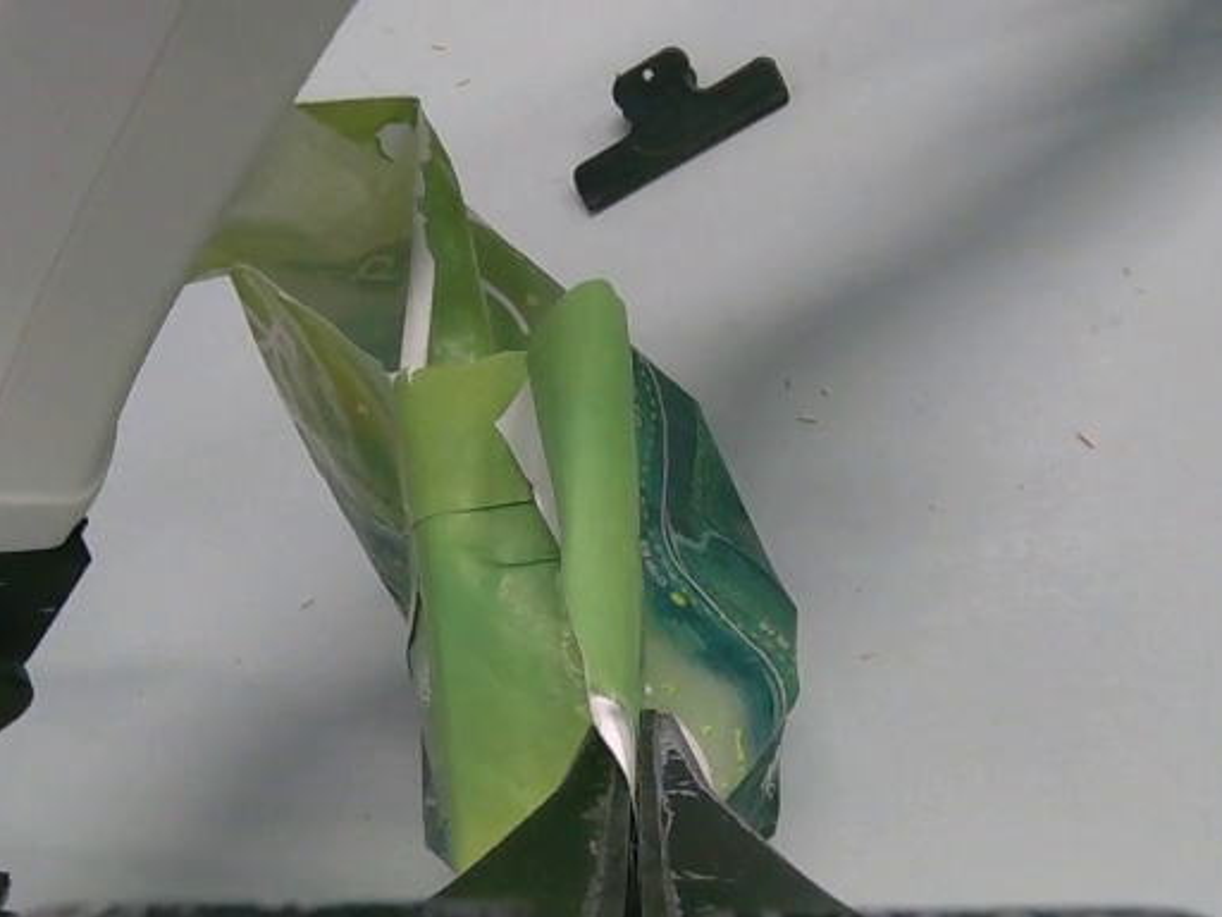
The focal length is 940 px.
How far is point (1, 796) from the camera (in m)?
0.50
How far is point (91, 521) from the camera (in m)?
0.50
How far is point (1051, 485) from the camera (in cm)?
35.4
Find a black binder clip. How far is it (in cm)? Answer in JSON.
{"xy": [681, 122], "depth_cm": 40.8}
